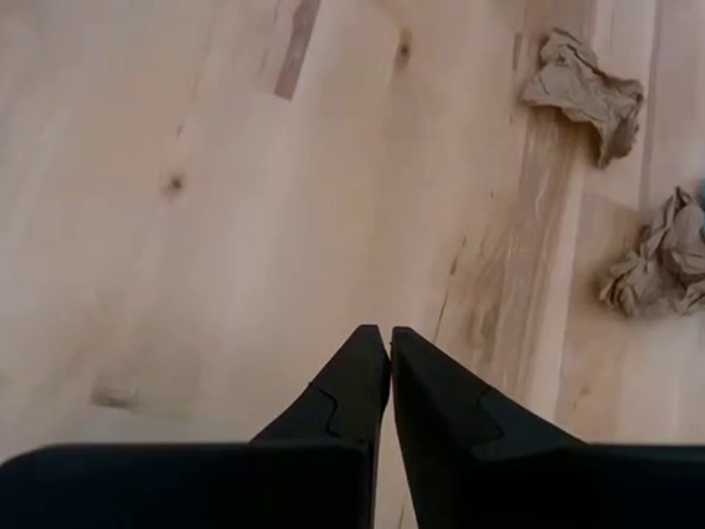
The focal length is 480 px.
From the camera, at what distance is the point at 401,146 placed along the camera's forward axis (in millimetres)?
250

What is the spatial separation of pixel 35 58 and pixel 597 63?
30.5cm

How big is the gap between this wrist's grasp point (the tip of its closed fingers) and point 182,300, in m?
0.123

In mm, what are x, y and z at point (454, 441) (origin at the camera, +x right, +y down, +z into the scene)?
(14, 24, 64)

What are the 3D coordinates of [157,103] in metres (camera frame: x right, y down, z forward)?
(-0.088, -0.072, 0.213)

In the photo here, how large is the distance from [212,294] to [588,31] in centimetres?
29.0

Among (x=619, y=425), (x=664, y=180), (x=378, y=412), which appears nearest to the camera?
(x=378, y=412)

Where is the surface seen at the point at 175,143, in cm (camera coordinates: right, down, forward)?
(-7.9, -5.4, 21.2)

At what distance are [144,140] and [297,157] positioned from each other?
69 millimetres

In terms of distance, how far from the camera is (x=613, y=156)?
0.949ft

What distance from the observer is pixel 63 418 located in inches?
7.11

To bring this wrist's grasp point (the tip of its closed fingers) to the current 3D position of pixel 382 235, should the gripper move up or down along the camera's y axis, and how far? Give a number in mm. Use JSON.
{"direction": "up", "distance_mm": 34}

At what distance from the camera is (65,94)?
7.89 inches

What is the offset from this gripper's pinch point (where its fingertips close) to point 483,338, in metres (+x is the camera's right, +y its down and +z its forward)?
(0.059, 0.018, 0.137)

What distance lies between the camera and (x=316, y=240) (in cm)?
22.6

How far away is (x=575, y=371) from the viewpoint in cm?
26.2

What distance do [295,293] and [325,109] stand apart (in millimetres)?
94

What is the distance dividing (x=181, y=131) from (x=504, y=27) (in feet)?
0.662

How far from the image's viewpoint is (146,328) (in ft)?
0.642

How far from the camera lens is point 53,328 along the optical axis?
0.185 meters

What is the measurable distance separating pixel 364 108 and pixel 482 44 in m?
0.091

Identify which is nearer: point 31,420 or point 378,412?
point 378,412

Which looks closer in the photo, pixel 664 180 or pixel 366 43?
pixel 366 43

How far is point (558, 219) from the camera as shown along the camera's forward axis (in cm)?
27.7

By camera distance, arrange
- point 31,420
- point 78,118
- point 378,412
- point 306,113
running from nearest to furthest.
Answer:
point 378,412 < point 31,420 < point 78,118 < point 306,113

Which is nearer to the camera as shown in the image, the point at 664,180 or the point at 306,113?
the point at 306,113

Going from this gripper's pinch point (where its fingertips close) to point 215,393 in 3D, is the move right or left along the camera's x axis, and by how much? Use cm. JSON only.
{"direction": "left", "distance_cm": 6.7}
